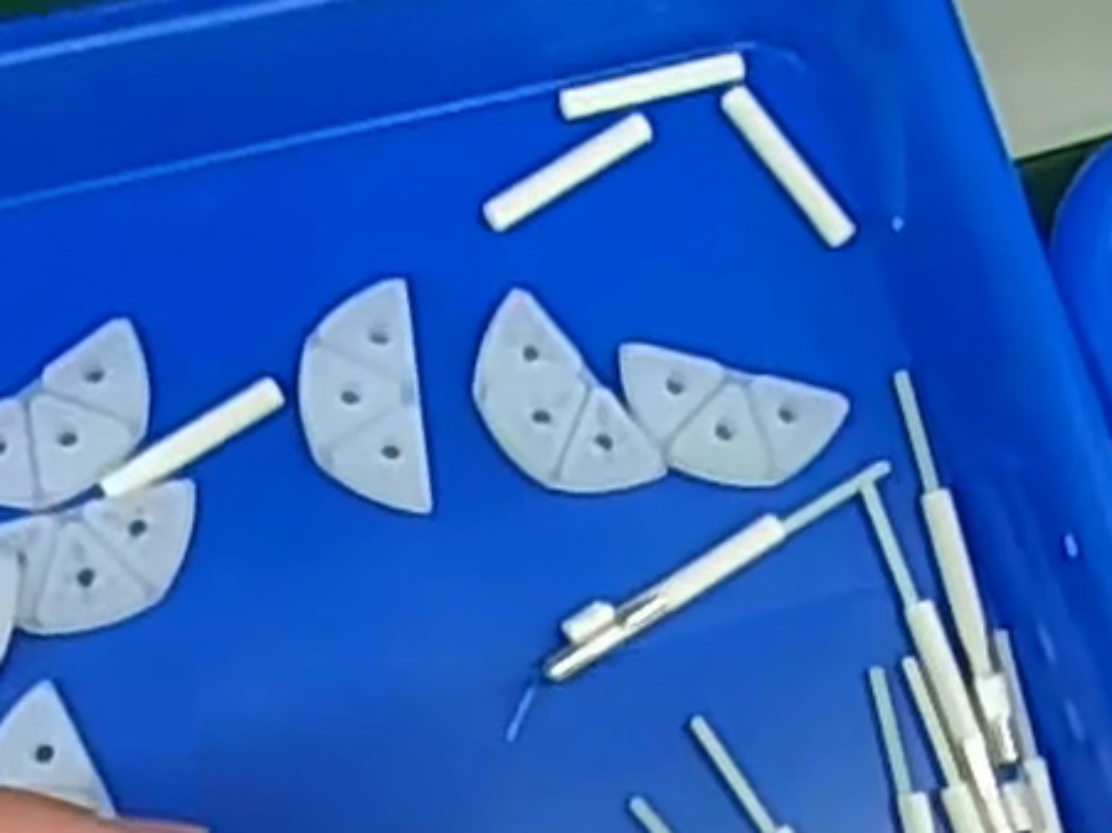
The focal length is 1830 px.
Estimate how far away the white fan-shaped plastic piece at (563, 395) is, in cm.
31.0
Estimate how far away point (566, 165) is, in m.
0.321
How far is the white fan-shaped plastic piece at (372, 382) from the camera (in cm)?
30.8
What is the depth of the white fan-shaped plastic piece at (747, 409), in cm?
31.4
